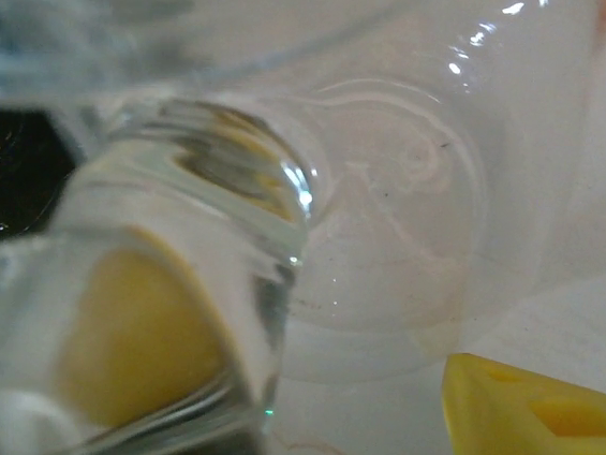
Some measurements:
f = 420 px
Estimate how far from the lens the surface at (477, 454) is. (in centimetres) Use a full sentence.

The distance from the camera to the surface at (477, 454) is 7.6 cm.

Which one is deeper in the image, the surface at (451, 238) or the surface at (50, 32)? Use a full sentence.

Measured from the camera, the farther of the surface at (50, 32) and the surface at (451, 238) is the surface at (50, 32).

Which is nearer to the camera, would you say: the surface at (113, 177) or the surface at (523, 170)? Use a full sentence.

In the depth comparison of the surface at (113, 177) and the surface at (523, 170), the closer one is the surface at (523, 170).

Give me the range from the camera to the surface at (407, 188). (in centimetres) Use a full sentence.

The surface at (407, 188) has a depth from the camera of 13.3 cm.

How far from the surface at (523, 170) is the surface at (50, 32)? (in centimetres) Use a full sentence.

The vector from the surface at (50, 32) to the surface at (523, 170) has a length of 19.9 cm.

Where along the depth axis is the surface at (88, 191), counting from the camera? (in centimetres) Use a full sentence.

The depth of the surface at (88, 191) is 14.9 cm.

